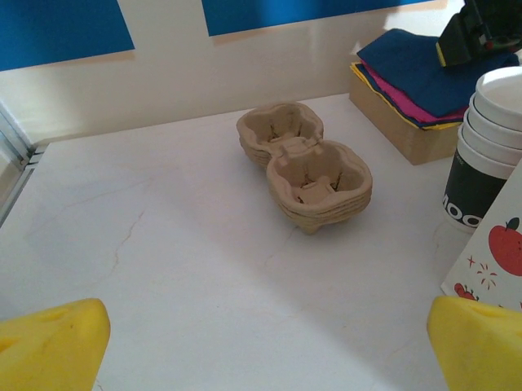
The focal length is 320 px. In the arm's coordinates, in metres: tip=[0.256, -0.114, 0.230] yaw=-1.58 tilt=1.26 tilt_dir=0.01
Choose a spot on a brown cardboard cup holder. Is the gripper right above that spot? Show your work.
Brown cardboard cup holder: at (320, 182)
Going straight down, the gripper lands: below the image
Gap right in the image ≈ 0.056 m
Gap up in the image ≈ 0.255 m
Image right, in the arm's axes = (cos(yaw), sin(yaw)) = (cos(-1.58), sin(-1.58)) = (-0.009, -1.000)
Image up, in the arm's axes = (-sin(yaw), cos(yaw)) = (1.000, -0.009)
Move = gap right × image right + gap up × image up = 0.056 × (-0.009, -1.000) + 0.255 × (1.000, -0.009) = (0.254, -0.058) m
New position = tip + move = (0.256, -0.114) + (0.254, -0.058) = (0.510, -0.172) m
Distance to move = √(0.254² + (-0.058)²) = 0.261 m
Lined up (within 0.02 m)? 0.261 ≥ 0.02, so no
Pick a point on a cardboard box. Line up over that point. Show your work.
Cardboard box: at (421, 146)
Going straight down, the gripper lands: below the image
Gap right in the image ≈ 0.196 m
Gap up in the image ≈ 0.309 m
Image right, in the arm's axes = (cos(yaw), sin(yaw)) = (cos(-1.58), sin(-1.58)) = (-0.009, -1.000)
Image up, in the arm's axes = (-sin(yaw), cos(yaw)) = (1.000, -0.009)
Move = gap right × image right + gap up × image up = 0.196 × (-0.009, -1.000) + 0.309 × (1.000, -0.009) = (0.307, -0.199) m
New position = tip + move = (0.256, -0.114) + (0.307, -0.199) = (0.563, -0.313) m
Distance to move = √(0.307² + (-0.199)²) = 0.366 m
Lined up before moving (within 0.02 m)? 0.366 ≥ 0.02, so no
